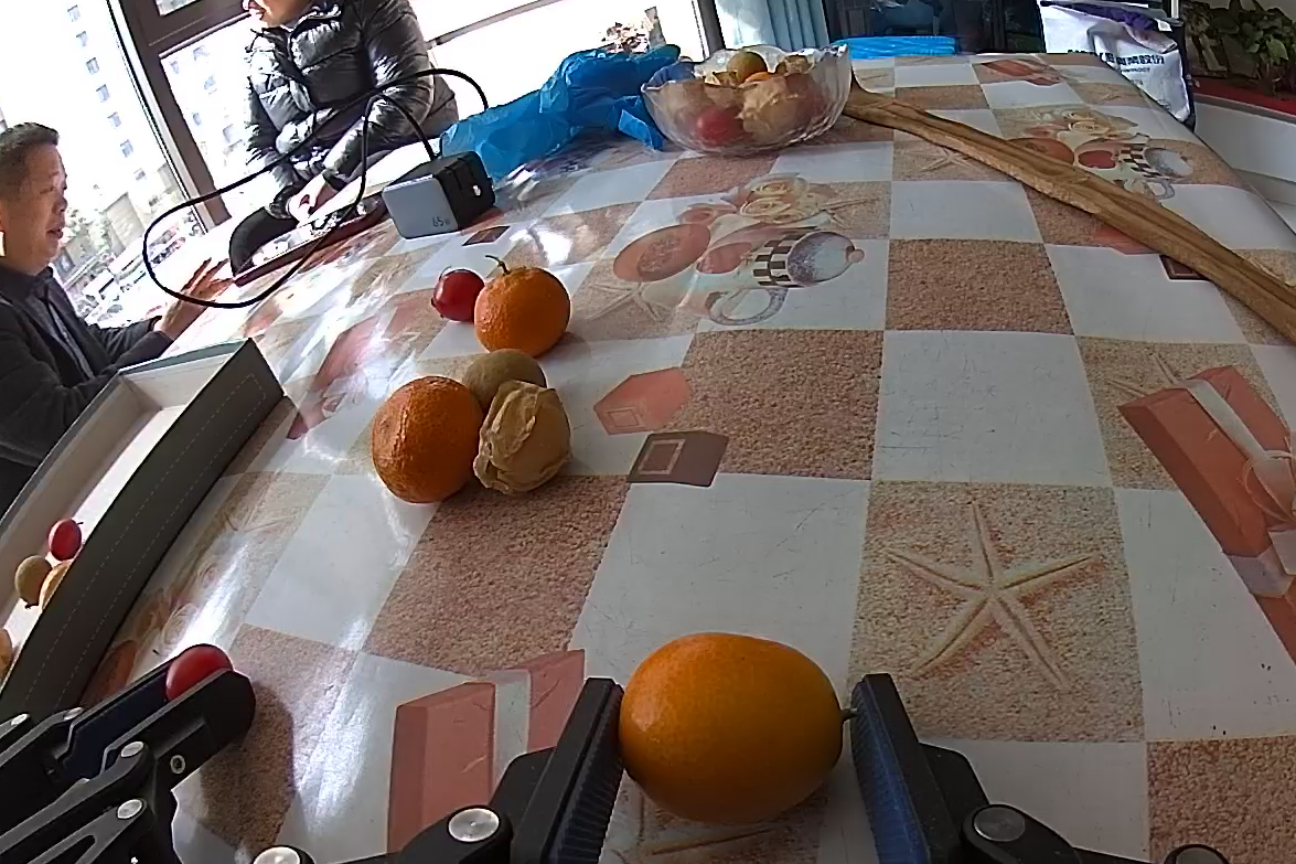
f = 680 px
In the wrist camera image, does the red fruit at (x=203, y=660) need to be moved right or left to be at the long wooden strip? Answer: right
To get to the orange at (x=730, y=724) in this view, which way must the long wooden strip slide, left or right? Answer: left
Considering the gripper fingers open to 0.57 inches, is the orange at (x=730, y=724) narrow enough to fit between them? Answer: nope
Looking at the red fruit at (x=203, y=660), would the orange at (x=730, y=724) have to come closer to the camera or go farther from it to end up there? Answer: farther
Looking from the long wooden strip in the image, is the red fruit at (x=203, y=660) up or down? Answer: down
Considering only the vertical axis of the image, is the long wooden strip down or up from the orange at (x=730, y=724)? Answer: up
